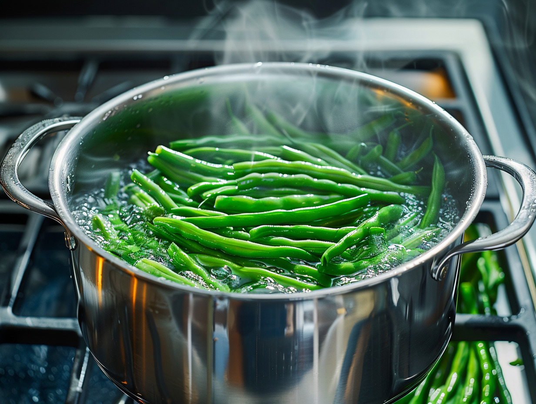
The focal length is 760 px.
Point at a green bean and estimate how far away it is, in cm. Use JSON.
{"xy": [288, 182], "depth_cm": 42.0}
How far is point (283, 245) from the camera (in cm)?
38.3
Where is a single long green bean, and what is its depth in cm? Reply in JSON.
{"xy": [326, 175], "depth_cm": 42.3}
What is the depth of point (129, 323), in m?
0.329
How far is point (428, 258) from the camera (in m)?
0.317
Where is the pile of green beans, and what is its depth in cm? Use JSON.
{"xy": [276, 207], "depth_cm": 40.0}
